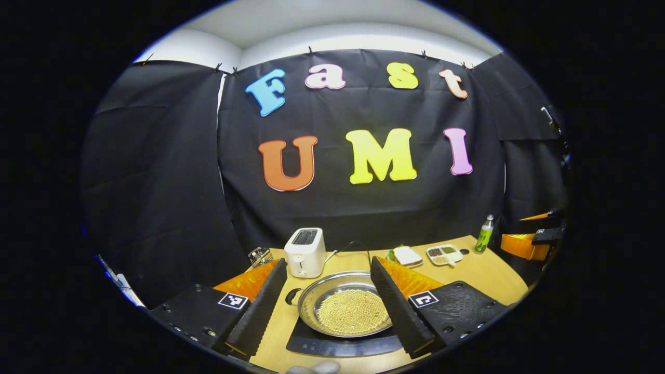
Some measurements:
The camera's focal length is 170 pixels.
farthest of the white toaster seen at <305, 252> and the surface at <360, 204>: surface at <360, 204>
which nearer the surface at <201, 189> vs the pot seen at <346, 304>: pot seen at <346, 304>
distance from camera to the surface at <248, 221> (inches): 32.5
